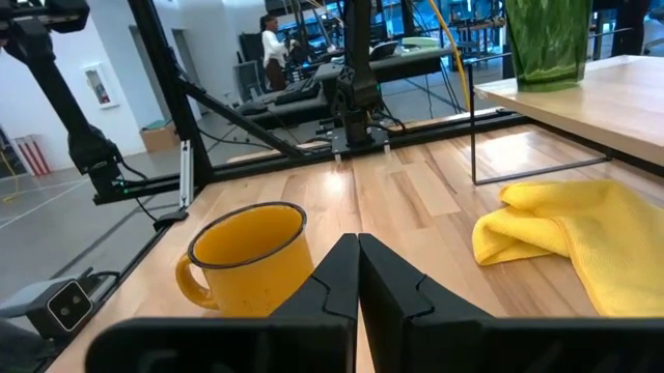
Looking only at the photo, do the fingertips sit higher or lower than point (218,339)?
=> higher
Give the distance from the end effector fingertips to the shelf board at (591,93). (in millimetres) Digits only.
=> 330
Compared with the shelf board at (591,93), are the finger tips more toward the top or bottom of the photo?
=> bottom
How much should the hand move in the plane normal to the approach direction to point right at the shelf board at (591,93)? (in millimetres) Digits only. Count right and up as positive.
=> (236, 30)
